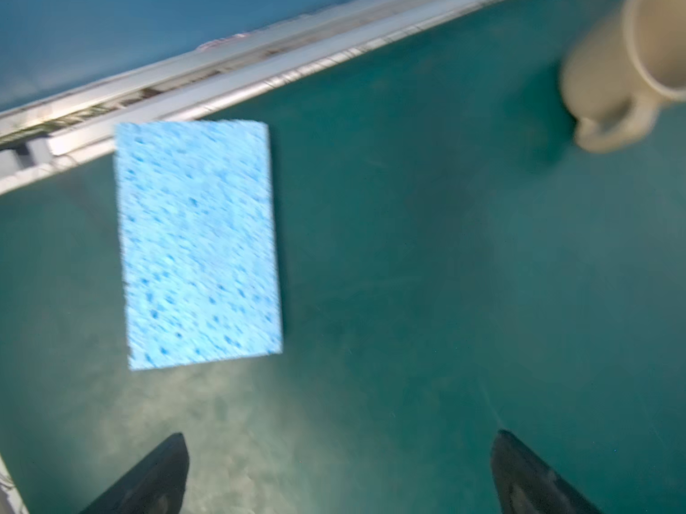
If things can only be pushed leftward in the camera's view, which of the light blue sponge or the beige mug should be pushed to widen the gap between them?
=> The light blue sponge.
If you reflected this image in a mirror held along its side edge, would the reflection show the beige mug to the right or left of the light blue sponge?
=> Left.
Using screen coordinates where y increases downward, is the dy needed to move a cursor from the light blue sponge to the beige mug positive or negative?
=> Negative.
